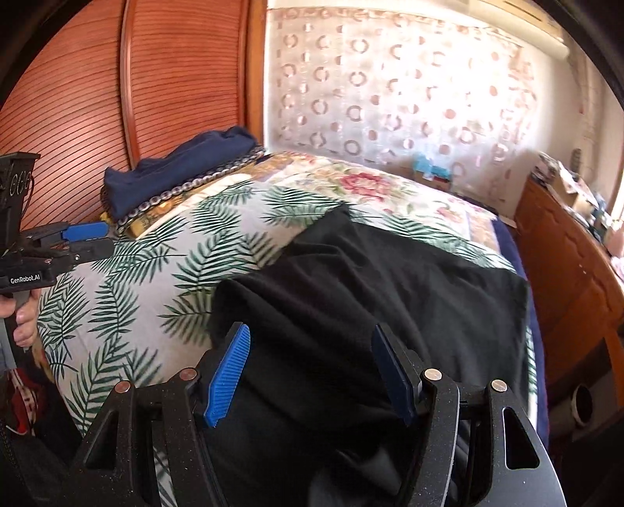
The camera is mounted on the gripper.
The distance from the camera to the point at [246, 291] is 17.8 cm.
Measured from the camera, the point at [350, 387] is 13.6 cm away.
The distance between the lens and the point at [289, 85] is 168.2 cm.
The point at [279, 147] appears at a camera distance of 210.6 cm.
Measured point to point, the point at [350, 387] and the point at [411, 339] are 6.7 cm apart.
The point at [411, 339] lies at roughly 17.3 cm from the camera.
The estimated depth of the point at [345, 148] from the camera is 186.8 cm.
